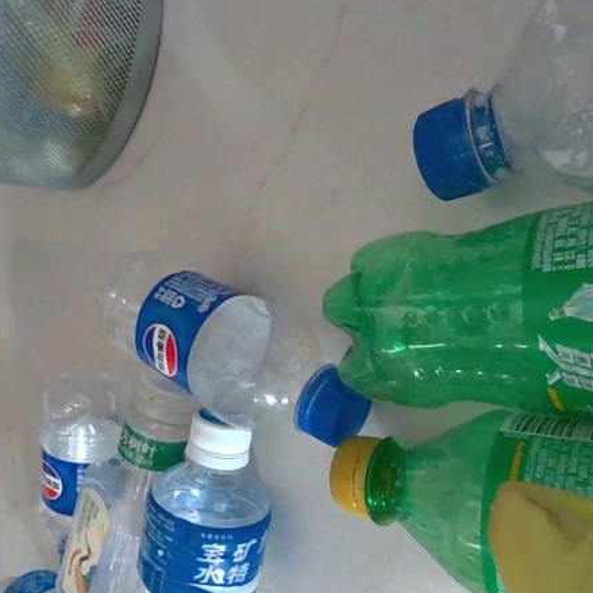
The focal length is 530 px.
Quick one: in the hand's frame, is the green bottles at (x=507, y=316) up or down from the tool line, and how far? Tell me briefly. Target offset 0.4 in up.
Relative to the gripper's current aim, how far over and up or down is the white-capped bottle at (x=203, y=532)? Answer in a sentence. It needs 0.4 in to the left and 4.8 in down.
Fingertips to the Pepsi-labelled bottle at (x=196, y=343): how far? Tell me briefly. Approximately 5.7 in.
How deep is the white-capped bottle at (x=203, y=532) relative to the fingertips, in the gripper's pointing direction? Answer in a sentence. The white-capped bottle at (x=203, y=532) is 4.0 in ahead.
Along the tool's pointing axis, how far past the tip is the green bottles at (x=507, y=316)? Answer in a sentence. That'd be 2.3 in.
Say whether the arm needs to shift left or right to align with the green bottles at (x=507, y=316). Tell me briefly. Easy: right.
